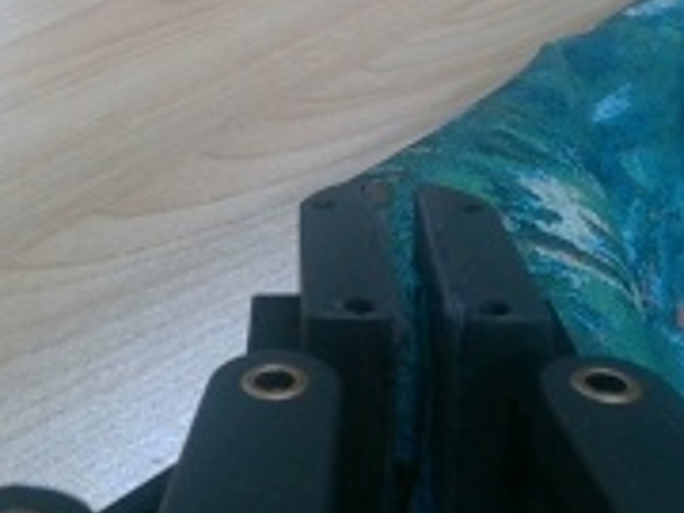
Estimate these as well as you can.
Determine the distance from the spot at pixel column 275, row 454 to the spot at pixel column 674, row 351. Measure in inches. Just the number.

5.5

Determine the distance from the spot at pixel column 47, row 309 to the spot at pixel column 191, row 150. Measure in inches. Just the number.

2.1

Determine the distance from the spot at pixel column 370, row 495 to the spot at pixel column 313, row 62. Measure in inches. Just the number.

6.2

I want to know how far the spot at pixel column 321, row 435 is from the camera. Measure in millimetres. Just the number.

67

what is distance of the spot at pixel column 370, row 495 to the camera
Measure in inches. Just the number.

3.3

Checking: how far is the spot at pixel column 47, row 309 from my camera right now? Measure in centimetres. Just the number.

16.8

